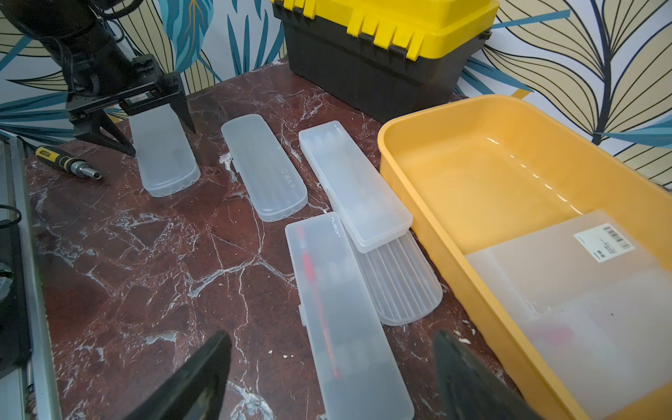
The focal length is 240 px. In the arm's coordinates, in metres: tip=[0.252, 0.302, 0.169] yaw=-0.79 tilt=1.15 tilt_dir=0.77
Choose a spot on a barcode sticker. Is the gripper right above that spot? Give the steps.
Barcode sticker: at (600, 239)
Where the gripper would land: (327, 380)
Gap right in the picture ≈ 0.301 m
Gap up in the picture ≈ 0.121 m
Picture right, in the arm's axes = (cos(yaw), sin(yaw)) = (cos(-0.79), sin(-0.79)) = (0.704, -0.710)
Picture up, in the arm's axes = (-sin(yaw), cos(yaw)) = (0.710, 0.704)
Move = gap right · picture right + gap up · picture up = 0.301 · (0.704, -0.710) + 0.121 · (0.710, 0.704) = (0.298, -0.129) m
Goal = tip + move = (0.252, 0.302) + (0.298, -0.129) = (0.550, 0.173) m
Distance to move = √(0.298² + (-0.129)²) = 0.325 m
Lined up (within 0.02 m)? 0.325 ≥ 0.02, so no
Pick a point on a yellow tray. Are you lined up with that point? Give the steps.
Yellow tray: at (491, 172)
Where the gripper would land: (327, 380)
Gap right in the picture ≈ 0.243 m
Gap up in the picture ≈ 0.244 m
Picture right, in the arm's axes = (cos(yaw), sin(yaw)) = (cos(-0.79), sin(-0.79)) = (0.704, -0.710)
Picture up, in the arm's axes = (-sin(yaw), cos(yaw)) = (0.710, 0.704)
Move = gap right · picture right + gap up · picture up = 0.243 · (0.704, -0.710) + 0.244 · (0.710, 0.704) = (0.344, -0.001) m
Goal = tip + move = (0.252, 0.302) + (0.344, -0.001) = (0.596, 0.301) m
Distance to move = √(0.344² + (-0.001)²) = 0.344 m
Lined up (within 0.02 m)? 0.344 ≥ 0.02, so no
